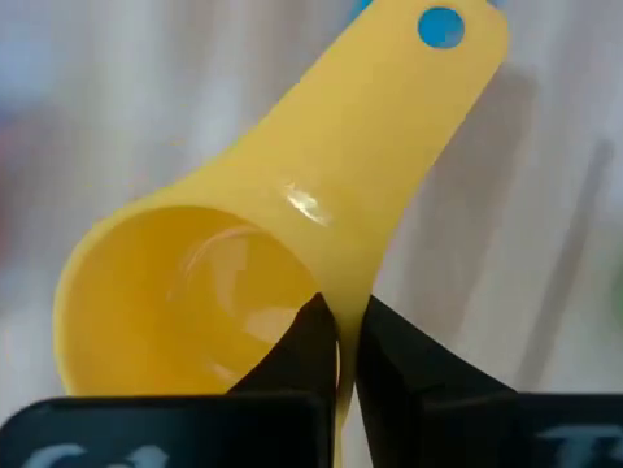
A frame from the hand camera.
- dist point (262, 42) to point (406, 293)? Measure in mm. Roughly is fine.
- Around 171 millimeters.
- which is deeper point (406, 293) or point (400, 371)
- Point (406, 293).
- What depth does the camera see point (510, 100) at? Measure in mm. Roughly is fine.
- Around 239 millimeters.
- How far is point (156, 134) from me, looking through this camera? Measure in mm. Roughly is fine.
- Around 249 millimeters.
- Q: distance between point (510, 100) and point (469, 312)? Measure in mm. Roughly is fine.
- Around 128 millimeters.
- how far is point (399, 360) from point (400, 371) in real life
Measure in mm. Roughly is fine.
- Around 3 millimeters.
